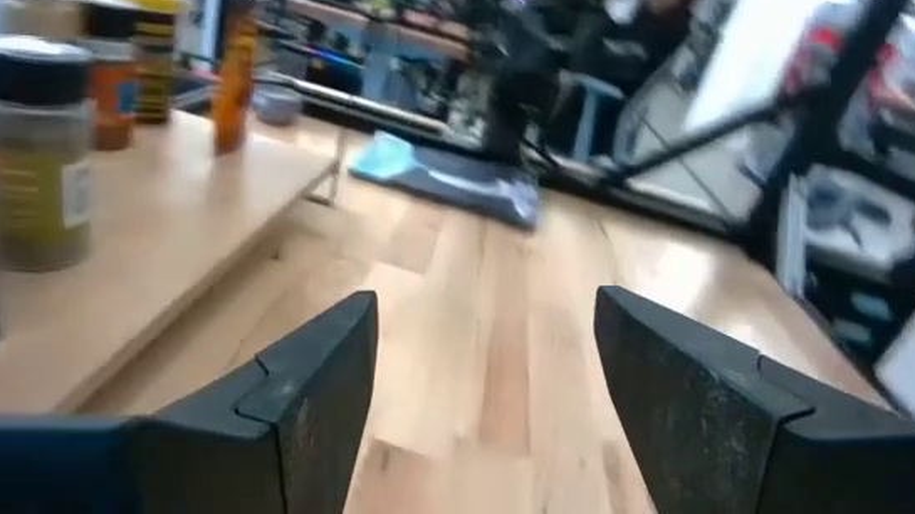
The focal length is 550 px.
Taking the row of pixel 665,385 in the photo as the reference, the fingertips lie above it.
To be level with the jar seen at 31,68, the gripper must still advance 0.148 m.
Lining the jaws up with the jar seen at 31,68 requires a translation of 0.188 m left and 0.036 m up.
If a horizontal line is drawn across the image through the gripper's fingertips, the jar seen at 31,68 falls above it.
